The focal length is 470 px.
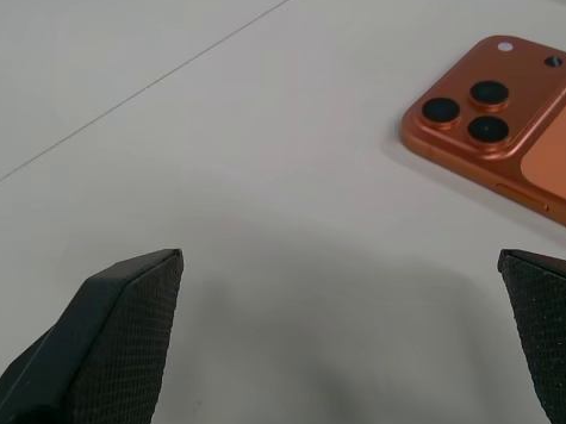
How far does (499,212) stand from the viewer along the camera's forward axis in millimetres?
157

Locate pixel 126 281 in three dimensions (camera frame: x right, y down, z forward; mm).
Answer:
(-25, 11, 76)

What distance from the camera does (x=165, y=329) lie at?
91 mm

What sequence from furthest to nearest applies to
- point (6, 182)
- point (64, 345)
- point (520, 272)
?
point (6, 182) > point (520, 272) > point (64, 345)

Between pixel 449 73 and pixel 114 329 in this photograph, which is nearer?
pixel 114 329

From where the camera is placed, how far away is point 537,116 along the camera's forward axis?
167 mm

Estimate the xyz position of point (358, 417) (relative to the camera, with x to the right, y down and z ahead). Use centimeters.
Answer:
(1.9, 5.1, 11.5)

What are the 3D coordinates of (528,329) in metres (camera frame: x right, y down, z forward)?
(0.047, 0.023, 0.088)

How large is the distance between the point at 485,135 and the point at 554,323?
0.10 meters

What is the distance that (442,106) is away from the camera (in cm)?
17.6

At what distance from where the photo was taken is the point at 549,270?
0.267ft

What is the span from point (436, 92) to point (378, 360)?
11.2 centimetres

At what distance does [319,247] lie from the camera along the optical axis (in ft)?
0.50

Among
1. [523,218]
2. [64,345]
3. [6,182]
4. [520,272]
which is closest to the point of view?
[64,345]

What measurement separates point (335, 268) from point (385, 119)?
7.8cm

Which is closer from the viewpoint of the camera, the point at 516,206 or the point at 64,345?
the point at 64,345

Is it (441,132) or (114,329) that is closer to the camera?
(114,329)

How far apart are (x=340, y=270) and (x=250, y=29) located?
16.2 centimetres

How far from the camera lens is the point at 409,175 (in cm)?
17.4

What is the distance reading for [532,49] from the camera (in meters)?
0.19

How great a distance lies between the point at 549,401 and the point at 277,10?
23.7 centimetres

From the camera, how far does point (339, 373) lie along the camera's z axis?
0.400ft

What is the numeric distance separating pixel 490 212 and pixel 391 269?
0.04m
